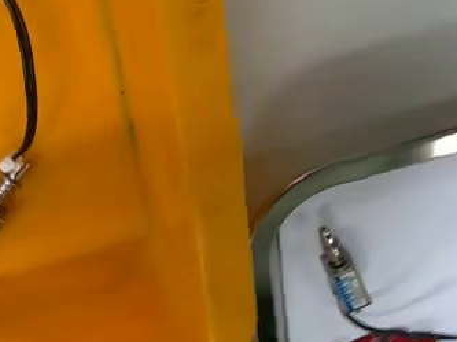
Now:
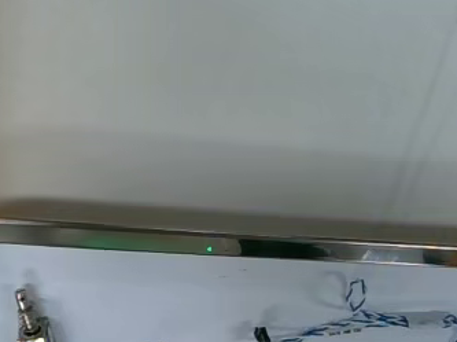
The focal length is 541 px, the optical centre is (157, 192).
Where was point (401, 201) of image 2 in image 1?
out of view
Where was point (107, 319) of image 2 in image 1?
[398, 230]
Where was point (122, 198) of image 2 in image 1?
[405, 106]
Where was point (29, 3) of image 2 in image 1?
out of view
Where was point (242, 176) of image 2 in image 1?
out of view
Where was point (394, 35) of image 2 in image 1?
out of view
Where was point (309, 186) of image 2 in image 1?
out of view
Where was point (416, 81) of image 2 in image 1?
out of view
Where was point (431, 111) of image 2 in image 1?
out of view
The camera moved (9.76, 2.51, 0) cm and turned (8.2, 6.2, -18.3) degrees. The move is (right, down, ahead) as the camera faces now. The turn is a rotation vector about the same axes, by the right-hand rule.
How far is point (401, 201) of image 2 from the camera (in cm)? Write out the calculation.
Same point in image 1: out of view, so can't triangulate
Depth by eye: about 26.7 cm
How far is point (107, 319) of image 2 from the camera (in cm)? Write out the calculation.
Same point in image 1: (398, 230)
Lens distortion: small
Without the rotation = (398, 230) rotated by (-8.2, -6.2, 18.3) degrees = (302, 369)
Shift in x = 302 - 107 = 195 px
Pixels from centre = 302 - 157 = 145 px
Depth = (focal length * move right - pixels from centre * move ahead) / shift = (541 * 9.76 - 145 * 0) / 195 = (5280.16 - 0) / 195 = 5280.16 / 195 = 27.1 cm
